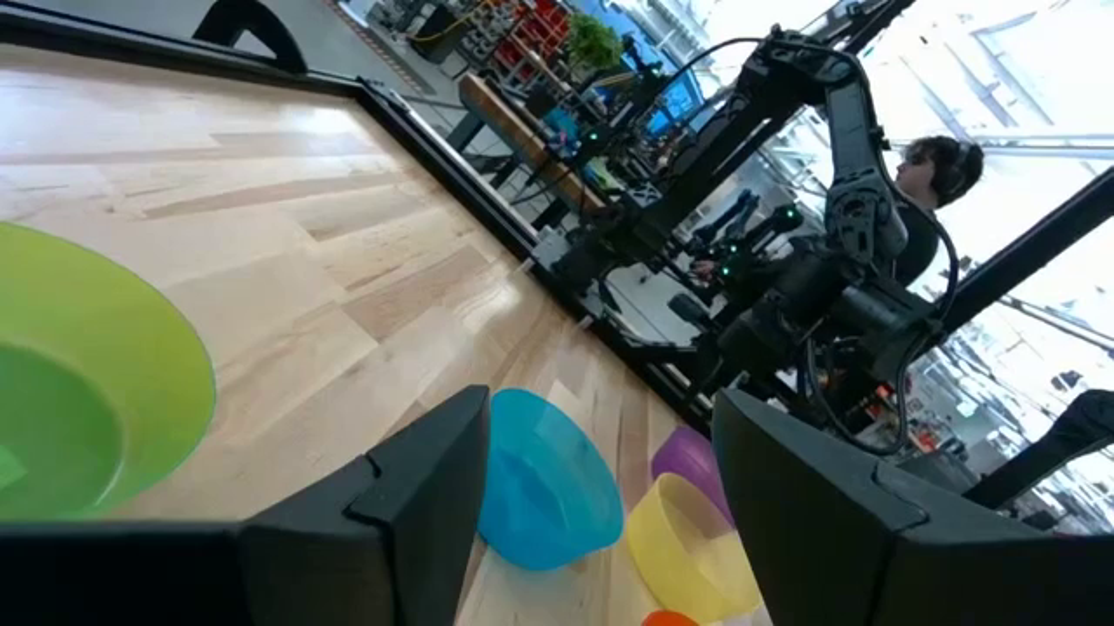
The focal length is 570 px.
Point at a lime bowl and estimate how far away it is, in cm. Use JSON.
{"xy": [87, 383], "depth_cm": 22.6}
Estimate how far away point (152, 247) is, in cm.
30.3
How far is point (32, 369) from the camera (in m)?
0.21
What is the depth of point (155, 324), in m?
0.22
